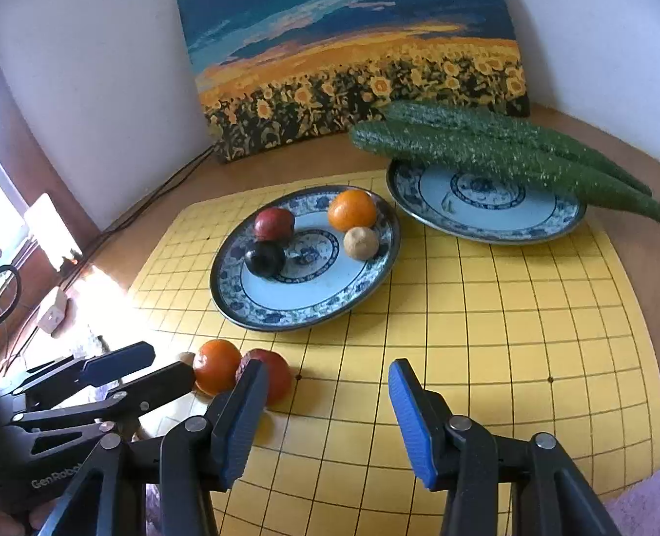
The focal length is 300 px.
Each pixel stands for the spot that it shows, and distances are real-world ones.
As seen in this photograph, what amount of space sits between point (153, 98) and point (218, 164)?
0.661ft

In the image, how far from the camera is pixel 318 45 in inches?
13.50

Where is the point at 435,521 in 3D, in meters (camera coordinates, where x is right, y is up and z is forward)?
(0.048, -0.114, 0.093)

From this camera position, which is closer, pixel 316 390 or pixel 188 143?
pixel 316 390

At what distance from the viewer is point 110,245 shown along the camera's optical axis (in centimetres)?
41.2

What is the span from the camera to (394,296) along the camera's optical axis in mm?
187

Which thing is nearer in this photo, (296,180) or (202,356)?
(202,356)

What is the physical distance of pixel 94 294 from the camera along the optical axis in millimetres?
319

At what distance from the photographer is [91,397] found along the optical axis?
0.179 meters

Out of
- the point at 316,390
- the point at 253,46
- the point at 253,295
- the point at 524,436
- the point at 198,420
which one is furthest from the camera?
the point at 253,46

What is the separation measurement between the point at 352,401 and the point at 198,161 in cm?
52.9

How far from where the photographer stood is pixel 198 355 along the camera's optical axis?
0.160 m

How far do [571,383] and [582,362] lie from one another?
15mm

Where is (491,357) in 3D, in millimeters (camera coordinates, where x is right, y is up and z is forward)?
(88, -47, 141)

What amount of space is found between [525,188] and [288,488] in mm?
282

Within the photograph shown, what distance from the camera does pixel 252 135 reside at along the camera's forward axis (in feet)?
1.400

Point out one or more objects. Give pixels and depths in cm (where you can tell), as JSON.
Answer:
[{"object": "dark-red fruit", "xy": [274, 376]}, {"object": "orange", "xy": [216, 366], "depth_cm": 15.4}]

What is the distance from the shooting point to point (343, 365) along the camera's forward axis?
16.4 centimetres
